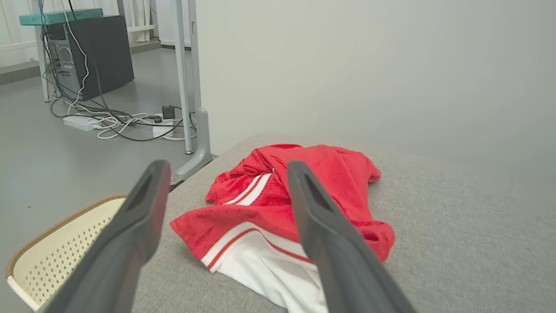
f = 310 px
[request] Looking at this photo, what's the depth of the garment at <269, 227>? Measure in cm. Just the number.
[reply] 24.6
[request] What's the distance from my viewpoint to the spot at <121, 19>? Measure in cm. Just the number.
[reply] 182.5
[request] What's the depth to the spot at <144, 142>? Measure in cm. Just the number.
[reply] 132.0
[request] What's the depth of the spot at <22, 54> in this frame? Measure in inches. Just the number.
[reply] 86.7
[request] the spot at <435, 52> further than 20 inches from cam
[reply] Yes.
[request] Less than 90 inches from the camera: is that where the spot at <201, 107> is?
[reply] Yes.
